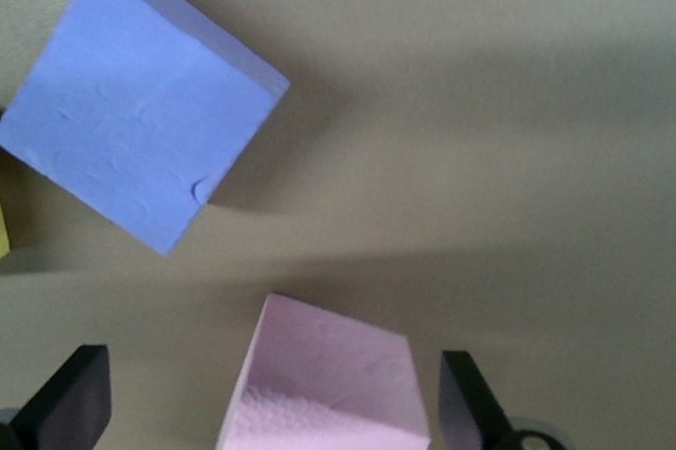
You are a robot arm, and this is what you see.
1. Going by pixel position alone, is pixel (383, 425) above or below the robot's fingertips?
Below.
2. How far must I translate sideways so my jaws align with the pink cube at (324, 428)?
1.4 cm right.
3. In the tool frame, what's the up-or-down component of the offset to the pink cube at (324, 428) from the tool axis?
1.7 cm down.
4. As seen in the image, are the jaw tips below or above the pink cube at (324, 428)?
Above.
